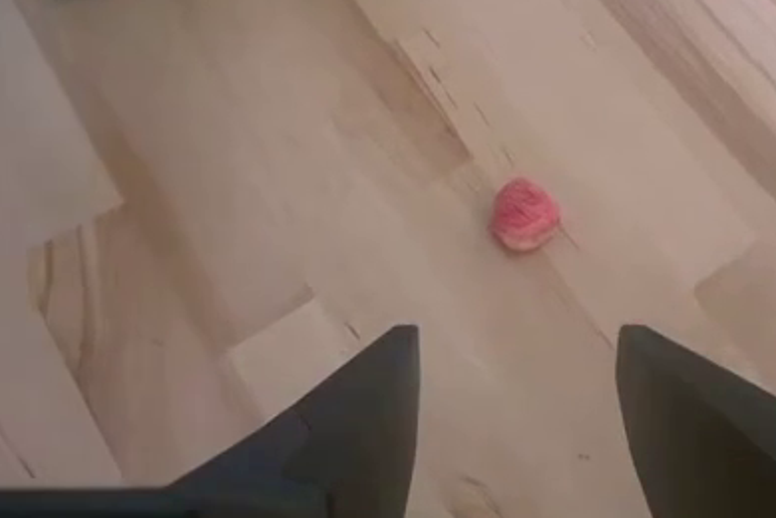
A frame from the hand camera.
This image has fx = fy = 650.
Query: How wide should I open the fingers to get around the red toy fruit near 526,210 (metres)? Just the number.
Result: 0.029
